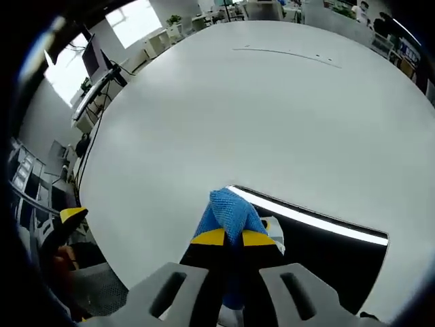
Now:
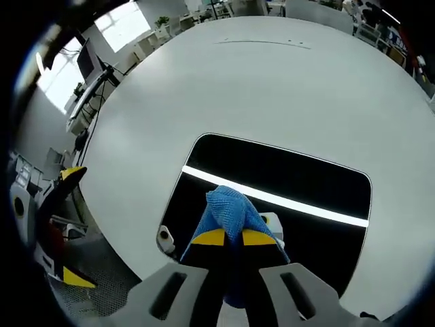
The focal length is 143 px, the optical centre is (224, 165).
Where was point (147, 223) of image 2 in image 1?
hidden
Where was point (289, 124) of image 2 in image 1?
[326, 175]
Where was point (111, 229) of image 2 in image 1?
[118, 262]
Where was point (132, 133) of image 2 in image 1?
[136, 156]
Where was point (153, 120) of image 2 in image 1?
[162, 144]
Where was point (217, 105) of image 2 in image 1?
[242, 139]
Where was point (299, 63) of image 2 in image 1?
[331, 86]
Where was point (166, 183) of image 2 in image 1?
[181, 234]
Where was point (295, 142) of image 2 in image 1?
[329, 199]
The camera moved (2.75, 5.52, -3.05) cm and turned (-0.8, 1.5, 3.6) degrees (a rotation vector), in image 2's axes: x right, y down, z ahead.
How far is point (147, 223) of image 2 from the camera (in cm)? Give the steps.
Same point in image 1: hidden, so can't triangulate
Depth ≈ 15.8 cm
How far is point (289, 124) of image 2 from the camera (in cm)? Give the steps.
Same point in image 1: (326, 175)
Lens distortion: too large to triangulate
Depth ≈ 16.6 cm
